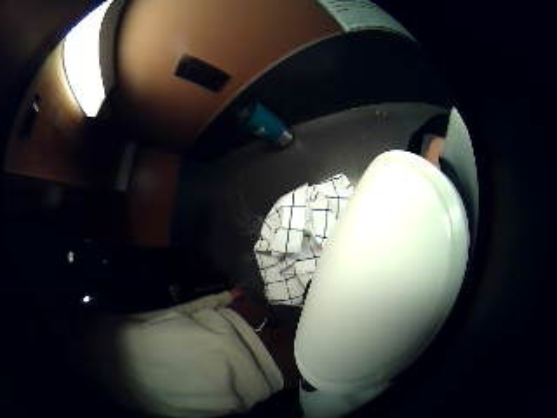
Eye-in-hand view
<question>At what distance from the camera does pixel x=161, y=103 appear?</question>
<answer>Around 13.7 inches.</answer>
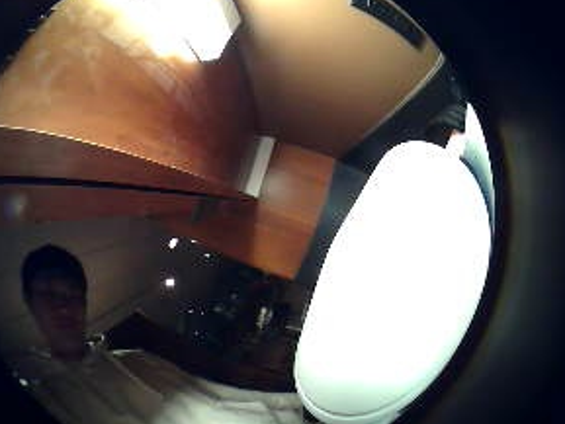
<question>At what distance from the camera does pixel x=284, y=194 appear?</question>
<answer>Around 27.4 inches.</answer>
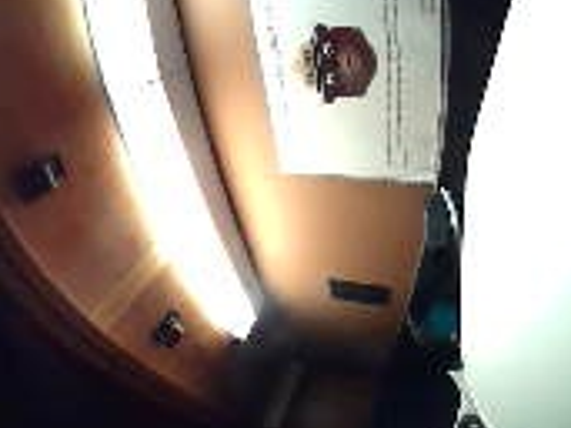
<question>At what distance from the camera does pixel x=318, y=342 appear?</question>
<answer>Around 33.3 inches.</answer>
